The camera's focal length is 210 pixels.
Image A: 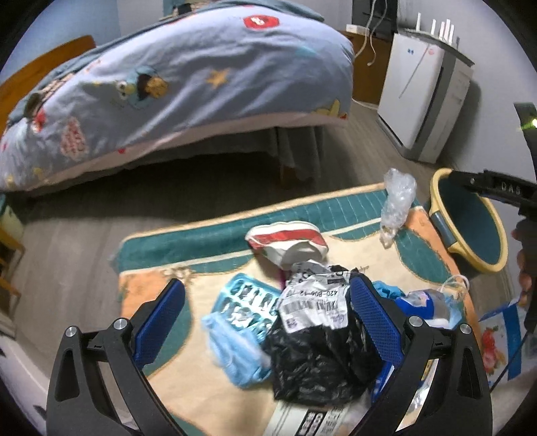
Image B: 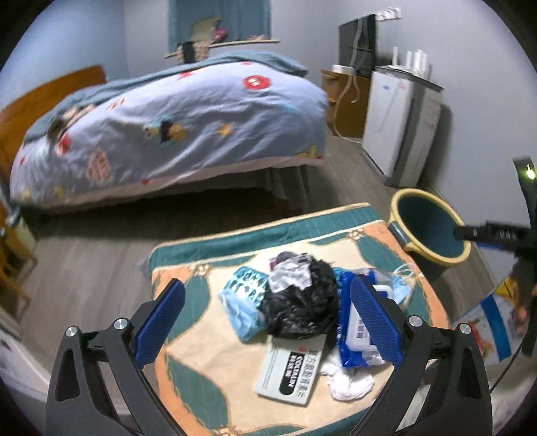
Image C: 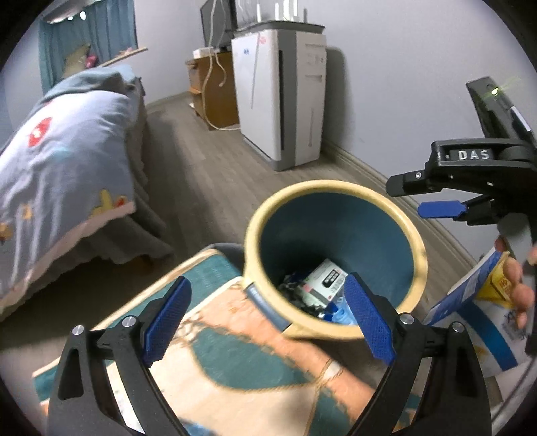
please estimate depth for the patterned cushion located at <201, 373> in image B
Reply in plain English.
Somewhere near 23.0 centimeters.
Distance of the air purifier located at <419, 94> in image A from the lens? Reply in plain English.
Approximately 55.0 centimeters.
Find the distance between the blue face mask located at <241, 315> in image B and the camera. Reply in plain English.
I'd say 27.2 centimeters.
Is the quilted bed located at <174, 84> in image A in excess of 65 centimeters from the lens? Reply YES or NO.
NO
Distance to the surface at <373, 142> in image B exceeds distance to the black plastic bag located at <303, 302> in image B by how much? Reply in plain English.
The surface at <373, 142> in image B sits 77.4 centimeters further back.
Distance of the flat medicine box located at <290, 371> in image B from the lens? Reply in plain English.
Estimated at 21.5 centimeters.
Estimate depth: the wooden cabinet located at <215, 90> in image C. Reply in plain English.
100.9 centimeters, roughly.
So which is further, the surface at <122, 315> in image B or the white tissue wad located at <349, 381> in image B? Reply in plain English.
Looks like the surface at <122, 315> in image B.
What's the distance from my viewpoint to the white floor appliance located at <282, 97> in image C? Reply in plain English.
Roughly 61.6 centimeters from the viewpoint.
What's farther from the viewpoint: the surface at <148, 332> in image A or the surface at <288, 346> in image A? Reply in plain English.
Probably the surface at <288, 346> in image A.
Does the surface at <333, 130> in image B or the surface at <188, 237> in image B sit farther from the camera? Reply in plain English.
The surface at <333, 130> in image B is more distant.
